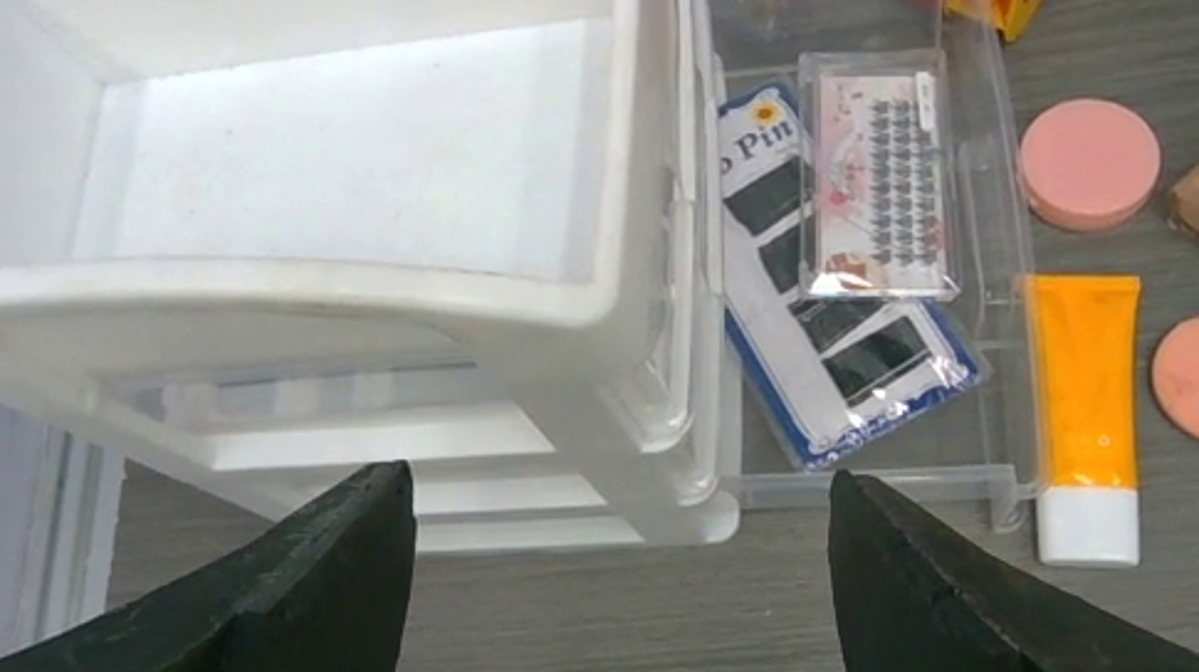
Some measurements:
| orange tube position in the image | x=1081, y=406 |
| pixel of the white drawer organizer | x=208, y=300 |
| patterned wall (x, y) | Can't see any patterned wall. |
